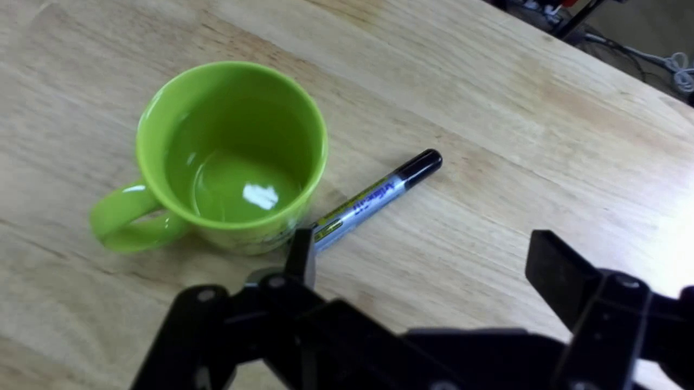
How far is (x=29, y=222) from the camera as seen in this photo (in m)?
0.247

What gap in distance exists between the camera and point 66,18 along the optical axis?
28.6 cm

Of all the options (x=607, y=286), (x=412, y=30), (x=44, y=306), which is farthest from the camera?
(x=412, y=30)

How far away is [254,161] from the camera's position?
10.90 inches

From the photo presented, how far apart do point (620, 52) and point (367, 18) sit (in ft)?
4.491

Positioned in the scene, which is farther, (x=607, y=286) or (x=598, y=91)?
(x=598, y=91)

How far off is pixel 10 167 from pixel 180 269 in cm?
12.6

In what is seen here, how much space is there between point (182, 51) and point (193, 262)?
157 mm

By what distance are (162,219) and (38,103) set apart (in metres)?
0.132

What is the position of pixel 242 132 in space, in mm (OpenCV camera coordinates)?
(-69, -42, 258)

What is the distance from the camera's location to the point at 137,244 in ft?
0.700

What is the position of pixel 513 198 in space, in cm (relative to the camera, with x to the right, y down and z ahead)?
(12.9, 0.1, 31.2)

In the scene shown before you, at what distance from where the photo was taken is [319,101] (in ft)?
0.999

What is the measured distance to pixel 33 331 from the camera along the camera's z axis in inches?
9.15

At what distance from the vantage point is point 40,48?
0.907 ft

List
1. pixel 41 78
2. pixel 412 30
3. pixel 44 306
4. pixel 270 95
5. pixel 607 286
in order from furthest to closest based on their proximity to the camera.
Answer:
pixel 412 30 > pixel 41 78 > pixel 44 306 > pixel 270 95 > pixel 607 286

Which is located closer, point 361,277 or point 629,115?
point 361,277

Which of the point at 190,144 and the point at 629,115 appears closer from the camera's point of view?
the point at 190,144

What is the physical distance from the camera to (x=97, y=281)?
0.245 metres

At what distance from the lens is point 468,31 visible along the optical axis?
13.72 inches

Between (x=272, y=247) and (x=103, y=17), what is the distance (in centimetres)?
21.3

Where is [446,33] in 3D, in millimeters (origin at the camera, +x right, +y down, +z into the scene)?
(84, -142, 344)

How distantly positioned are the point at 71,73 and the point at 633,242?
1.445 feet
